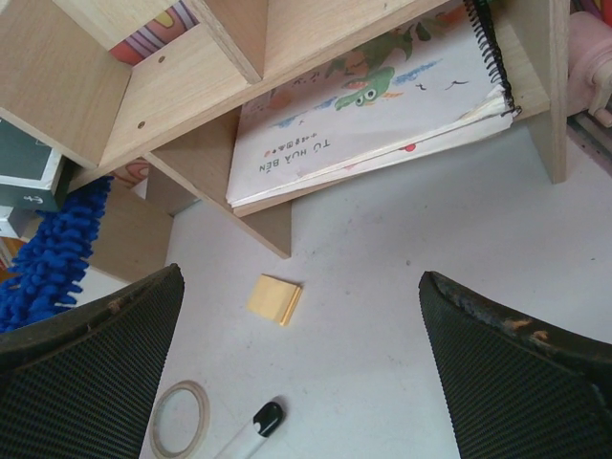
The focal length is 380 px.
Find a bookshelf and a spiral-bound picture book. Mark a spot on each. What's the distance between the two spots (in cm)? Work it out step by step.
Bookshelf: pixel (164, 110), depth ≈ 33.2 cm
Spiral-bound picture book: pixel (422, 90), depth ≈ 33.4 cm
Offset in the image plane ≈ 22.8 cm
Depth offset = 33.4 - 33.2 = 0.2 cm
Distance = √(offset in the image plane² + depth offset²) = √(22.8² + 0.2²) = 22.8 cm
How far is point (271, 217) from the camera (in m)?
0.493
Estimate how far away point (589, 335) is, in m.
0.314
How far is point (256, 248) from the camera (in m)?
0.550
